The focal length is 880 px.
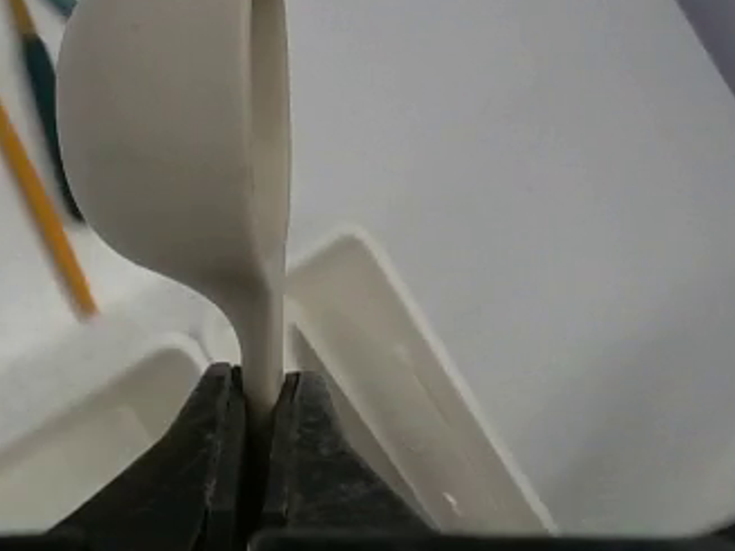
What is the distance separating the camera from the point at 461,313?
0.46m

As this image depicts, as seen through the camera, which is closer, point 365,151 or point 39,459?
point 39,459

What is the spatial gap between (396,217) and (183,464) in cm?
36.2

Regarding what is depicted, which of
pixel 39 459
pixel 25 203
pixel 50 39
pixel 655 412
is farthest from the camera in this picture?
pixel 655 412

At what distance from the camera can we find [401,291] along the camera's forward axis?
365 millimetres

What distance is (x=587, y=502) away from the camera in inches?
18.67

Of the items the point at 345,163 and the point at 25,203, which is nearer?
the point at 25,203

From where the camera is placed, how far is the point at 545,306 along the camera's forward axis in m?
0.50

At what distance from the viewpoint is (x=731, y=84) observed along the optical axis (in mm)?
759

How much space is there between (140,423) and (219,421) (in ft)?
0.77

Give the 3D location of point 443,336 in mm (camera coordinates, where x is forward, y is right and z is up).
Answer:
(447, 38, -30)

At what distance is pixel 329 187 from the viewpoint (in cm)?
43.1

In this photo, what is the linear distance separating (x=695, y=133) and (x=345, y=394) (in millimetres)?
392

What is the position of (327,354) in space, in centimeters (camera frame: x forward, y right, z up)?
(39.6, -1.9, -3.5)

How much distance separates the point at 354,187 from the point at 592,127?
0.695 ft

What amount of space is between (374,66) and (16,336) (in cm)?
24.7

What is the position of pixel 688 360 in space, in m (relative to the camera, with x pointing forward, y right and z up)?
(0.567, 0.201, -0.054)

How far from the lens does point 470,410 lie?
14.49 inches

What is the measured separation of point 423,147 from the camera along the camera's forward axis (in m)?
0.48

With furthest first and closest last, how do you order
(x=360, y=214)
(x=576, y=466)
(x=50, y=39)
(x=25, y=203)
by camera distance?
(x=576, y=466) → (x=360, y=214) → (x=50, y=39) → (x=25, y=203)

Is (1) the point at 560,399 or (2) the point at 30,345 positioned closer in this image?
(2) the point at 30,345

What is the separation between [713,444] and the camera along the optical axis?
0.56 metres

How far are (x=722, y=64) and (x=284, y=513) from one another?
778 millimetres
